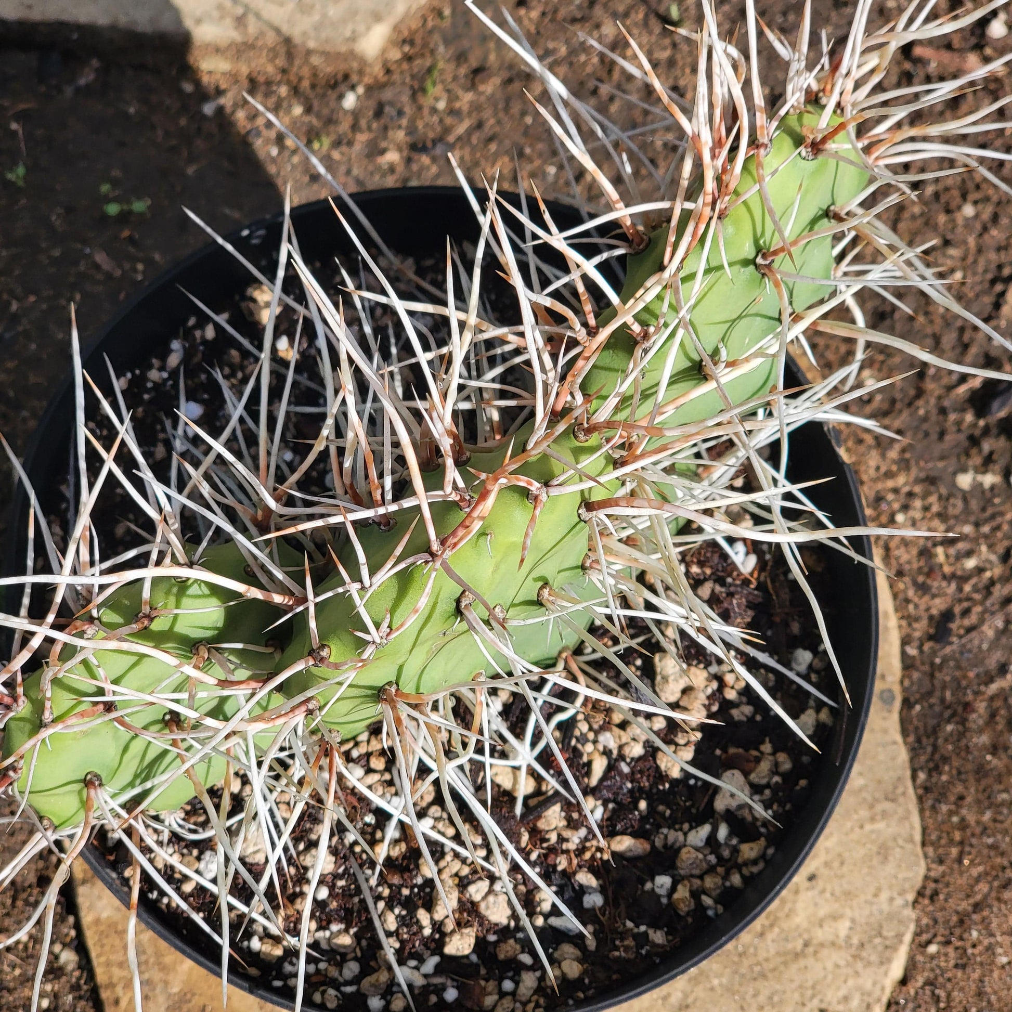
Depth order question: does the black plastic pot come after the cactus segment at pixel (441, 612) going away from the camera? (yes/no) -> Yes.
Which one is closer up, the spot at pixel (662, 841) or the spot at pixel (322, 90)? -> The spot at pixel (662, 841).
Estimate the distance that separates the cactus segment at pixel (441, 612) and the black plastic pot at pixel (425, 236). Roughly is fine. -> Roughly 11 cm.
